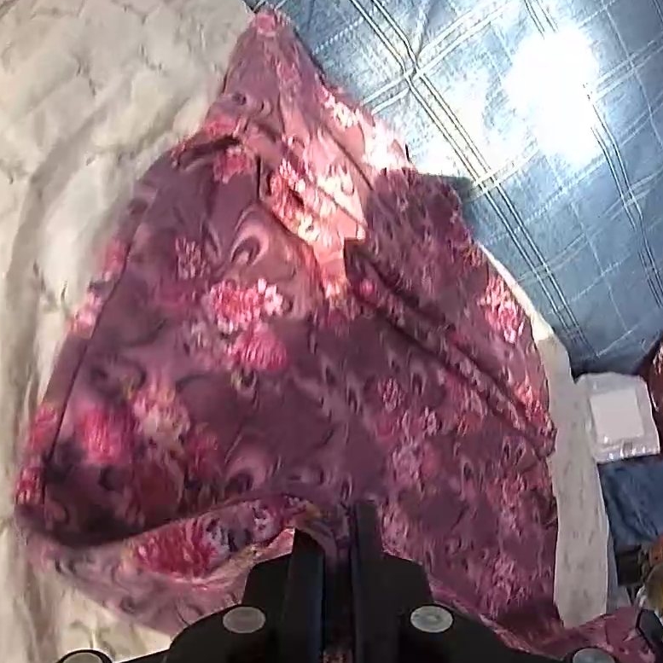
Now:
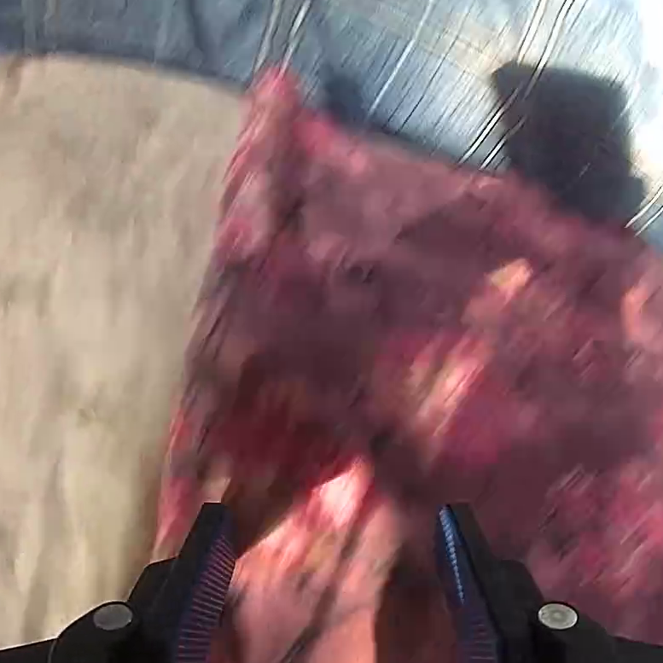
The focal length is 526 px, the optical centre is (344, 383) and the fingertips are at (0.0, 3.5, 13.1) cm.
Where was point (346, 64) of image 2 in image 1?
[321, 13]
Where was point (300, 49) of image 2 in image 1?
out of view
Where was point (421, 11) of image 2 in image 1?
[379, 3]
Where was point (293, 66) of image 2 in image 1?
[290, 1]
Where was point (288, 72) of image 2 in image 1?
[284, 4]
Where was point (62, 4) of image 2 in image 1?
out of view
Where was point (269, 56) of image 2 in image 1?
out of view
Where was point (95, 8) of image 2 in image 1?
out of view
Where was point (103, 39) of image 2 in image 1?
out of view
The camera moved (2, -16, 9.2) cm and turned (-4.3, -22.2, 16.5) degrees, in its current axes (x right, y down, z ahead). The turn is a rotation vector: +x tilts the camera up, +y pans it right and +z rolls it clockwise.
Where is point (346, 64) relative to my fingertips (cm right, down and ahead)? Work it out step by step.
In image 1: (321, 13)
Lens distortion: too large to triangulate
Depth by eye ≈ 22.3 cm
Right of the camera ≈ 0.1 cm
Down from the camera ≈ -15.6 cm
Offset = (right, down, depth) − fingertips = (0.1, -15.6, 22.3) − (0.0, 3.5, 13.1) = (0.1, -19.1, 9.2) cm
Between the fingers? no
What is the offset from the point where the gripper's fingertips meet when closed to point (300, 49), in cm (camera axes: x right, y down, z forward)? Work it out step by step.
In image 1: out of view, so can't triangulate
Depth by eye ≈ 21.3 cm
Right of the camera ≈ -2.1 cm
Down from the camera ≈ -15.9 cm
Offset = (right, down, depth) − fingertips = (-2.1, -15.9, 21.3) − (0.0, 3.5, 13.1) = (-2.1, -19.4, 8.2) cm
Between the fingers? no
